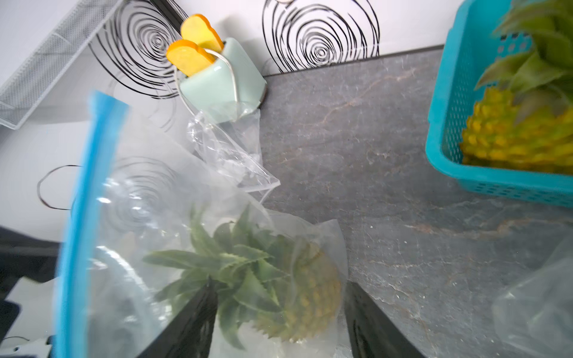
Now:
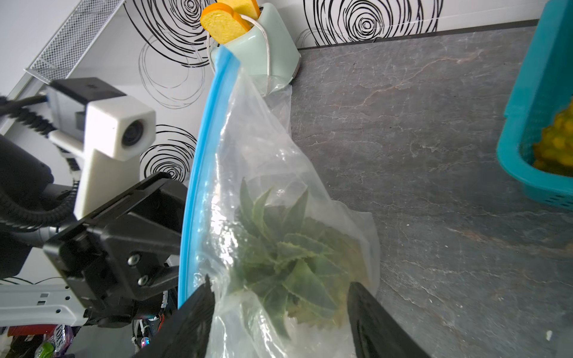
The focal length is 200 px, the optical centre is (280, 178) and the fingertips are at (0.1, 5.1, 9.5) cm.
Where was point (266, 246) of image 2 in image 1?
[213, 259]
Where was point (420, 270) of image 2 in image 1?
[386, 268]
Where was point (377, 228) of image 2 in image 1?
[343, 233]
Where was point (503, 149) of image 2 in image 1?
[429, 149]
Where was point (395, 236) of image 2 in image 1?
[361, 239]
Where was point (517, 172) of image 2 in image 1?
[441, 167]
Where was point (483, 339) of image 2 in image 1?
[444, 325]
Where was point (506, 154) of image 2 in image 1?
[432, 152]
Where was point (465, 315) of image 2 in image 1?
[427, 304]
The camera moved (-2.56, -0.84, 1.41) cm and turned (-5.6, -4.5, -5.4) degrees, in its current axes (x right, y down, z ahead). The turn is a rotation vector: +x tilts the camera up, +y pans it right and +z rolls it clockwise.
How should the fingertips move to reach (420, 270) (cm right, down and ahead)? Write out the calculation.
In image 1: (386, 268)
Lens distortion: small
Corrected for the turn = (386, 268) rotated by (5.6, 4.5, 5.4) degrees = (394, 259)
Shift in x = 394 - 420 = -26 px
Pixels from centre = 394 - 280 = 114 px
Depth = (focal length * move right - pixels from centre * move ahead) / shift = (200 * (-2.56) - 114 * 1.41) / (-26) = (-512 - 160.74) / (-26) = -672.74 / (-26) = 25.9 cm
Right of the camera ≈ 18.1 cm
Down from the camera ≈ 11.2 cm
From the fingertips = (right, down, depth) - fingertips = (18.1, 11.2, 25.9) - (0.1, 5.1, 9.5) = (18.0, 6.1, 16.4) cm
Between the fingers? no
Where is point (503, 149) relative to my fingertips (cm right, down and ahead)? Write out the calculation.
In image 1: (429, 149)
Lens distortion: small
Corrected for the turn = (429, 149) rotated by (5.6, 4.5, 5.4) degrees = (461, 142)
Shift in x = 461 - 503 = -42 px
Pixels from centre = 461 - 280 = 181 px
Depth = (focal length * move right - pixels from centre * move ahead) / shift = (200 * (-2.56) - 181 * 1.41) / (-42) = (-512 - 255.21) / (-42) = -767.21 / (-42) = 18.3 cm
Right of the camera ≈ 20.4 cm
Down from the camera ≈ -2.4 cm
From the fingertips = (right, down, depth) - fingertips = (20.4, -2.4, 18.3) - (0.1, 5.1, 9.5) = (20.3, -7.5, 8.8) cm
Between the fingers? no
